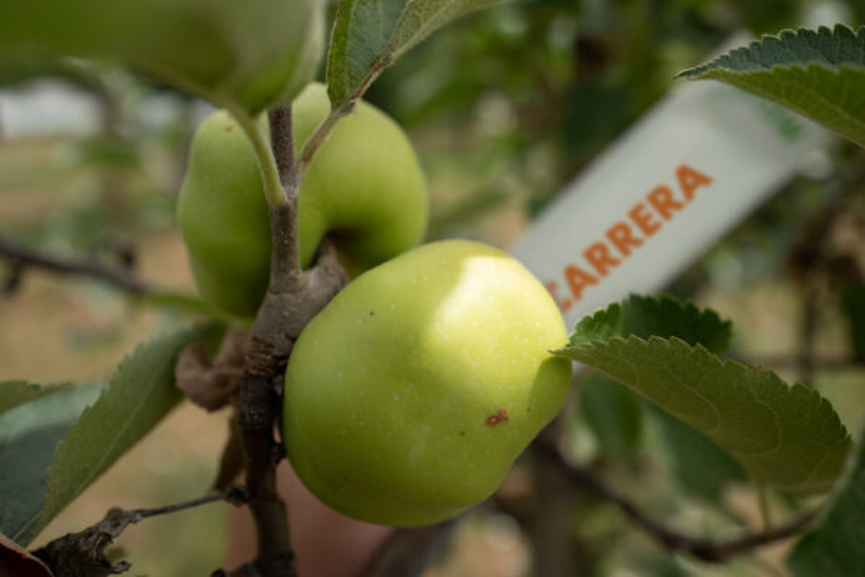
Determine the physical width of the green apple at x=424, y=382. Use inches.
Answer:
2.6
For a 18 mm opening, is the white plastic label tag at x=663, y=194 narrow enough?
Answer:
no
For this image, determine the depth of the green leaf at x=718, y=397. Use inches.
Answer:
9.9
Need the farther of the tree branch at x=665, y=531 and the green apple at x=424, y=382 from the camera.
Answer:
tree branch
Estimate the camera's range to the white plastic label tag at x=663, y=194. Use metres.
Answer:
0.306
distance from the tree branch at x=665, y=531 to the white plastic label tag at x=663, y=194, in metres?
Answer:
0.114
